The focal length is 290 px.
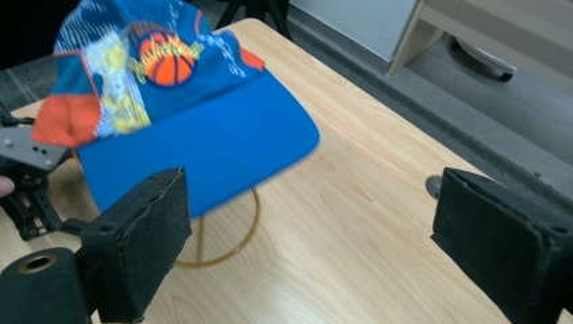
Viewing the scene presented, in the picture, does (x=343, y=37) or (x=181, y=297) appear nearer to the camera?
(x=181, y=297)

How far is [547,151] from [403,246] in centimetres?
150.0

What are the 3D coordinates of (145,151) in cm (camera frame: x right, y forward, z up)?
(-8.3, 17.3, 0.6)

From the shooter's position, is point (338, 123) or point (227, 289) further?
point (338, 123)

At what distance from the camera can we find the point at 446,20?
50.84 inches

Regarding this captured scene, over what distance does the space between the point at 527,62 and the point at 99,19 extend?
1.519 m

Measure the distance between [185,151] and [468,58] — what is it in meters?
2.108

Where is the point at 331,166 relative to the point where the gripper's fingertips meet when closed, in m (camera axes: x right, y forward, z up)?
(0.063, 0.349, -0.001)

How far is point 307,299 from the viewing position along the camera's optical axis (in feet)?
1.134

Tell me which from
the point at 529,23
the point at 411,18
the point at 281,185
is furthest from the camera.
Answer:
the point at 411,18

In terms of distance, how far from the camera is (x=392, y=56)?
1526 millimetres

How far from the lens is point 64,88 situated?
0.690 ft

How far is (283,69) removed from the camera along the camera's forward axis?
0.590m

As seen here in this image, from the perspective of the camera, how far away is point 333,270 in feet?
1.206

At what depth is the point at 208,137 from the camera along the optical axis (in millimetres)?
175

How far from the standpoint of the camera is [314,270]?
0.365 meters

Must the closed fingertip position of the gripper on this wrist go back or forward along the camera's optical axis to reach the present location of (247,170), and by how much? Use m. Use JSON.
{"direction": "forward", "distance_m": 0.055}

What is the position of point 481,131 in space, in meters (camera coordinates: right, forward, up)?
(0.964, 1.438, 0.148)

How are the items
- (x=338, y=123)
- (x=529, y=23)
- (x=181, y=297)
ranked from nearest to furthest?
(x=181, y=297) → (x=338, y=123) → (x=529, y=23)

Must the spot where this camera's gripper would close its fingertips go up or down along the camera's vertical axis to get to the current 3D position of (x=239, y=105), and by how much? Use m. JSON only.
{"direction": "up", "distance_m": 0.043}

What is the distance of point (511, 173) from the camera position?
1.340m

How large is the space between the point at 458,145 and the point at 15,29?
1922 mm

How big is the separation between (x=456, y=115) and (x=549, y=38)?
1.529 ft

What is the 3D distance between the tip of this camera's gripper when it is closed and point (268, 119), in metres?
0.087

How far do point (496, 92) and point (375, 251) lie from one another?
171.0cm

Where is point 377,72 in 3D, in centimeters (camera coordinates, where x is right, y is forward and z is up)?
(50.5, 161.4, 49.3)

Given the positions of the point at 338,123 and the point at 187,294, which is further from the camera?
the point at 338,123
